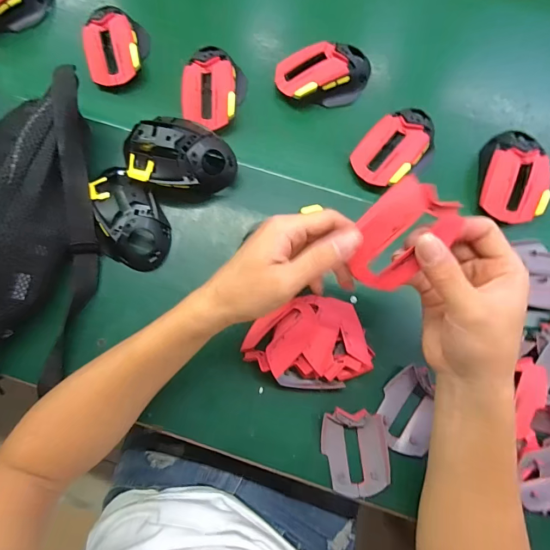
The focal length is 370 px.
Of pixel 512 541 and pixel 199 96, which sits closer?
pixel 512 541

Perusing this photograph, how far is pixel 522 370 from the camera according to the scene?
0.368m

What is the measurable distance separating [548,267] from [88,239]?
486mm

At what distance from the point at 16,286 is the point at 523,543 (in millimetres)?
484

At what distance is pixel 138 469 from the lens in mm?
444

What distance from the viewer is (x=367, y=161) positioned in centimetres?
41.5

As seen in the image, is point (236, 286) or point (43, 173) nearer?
point (236, 286)

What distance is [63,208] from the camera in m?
0.353

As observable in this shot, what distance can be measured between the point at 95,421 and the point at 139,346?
0.070 meters

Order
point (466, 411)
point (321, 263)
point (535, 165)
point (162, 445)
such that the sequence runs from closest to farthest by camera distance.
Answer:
point (321, 263), point (466, 411), point (535, 165), point (162, 445)

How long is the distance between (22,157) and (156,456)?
1.203 feet

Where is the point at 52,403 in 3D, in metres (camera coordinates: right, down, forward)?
(-0.185, 0.106, 0.292)

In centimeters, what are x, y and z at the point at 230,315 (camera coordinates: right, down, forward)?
(-3.4, 3.0, 27.1)

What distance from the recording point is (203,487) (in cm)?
42.7

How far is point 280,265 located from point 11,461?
264 millimetres

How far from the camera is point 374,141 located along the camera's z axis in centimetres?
41.3

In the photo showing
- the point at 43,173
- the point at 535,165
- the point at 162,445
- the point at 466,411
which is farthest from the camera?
the point at 162,445

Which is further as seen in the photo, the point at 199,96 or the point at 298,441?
the point at 199,96

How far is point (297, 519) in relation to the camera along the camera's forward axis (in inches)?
17.21

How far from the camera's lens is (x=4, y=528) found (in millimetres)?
239

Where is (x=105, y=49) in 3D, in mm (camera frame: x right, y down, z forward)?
(-200, -265, 417)

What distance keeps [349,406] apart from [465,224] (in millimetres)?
205

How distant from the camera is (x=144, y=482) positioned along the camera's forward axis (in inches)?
17.19
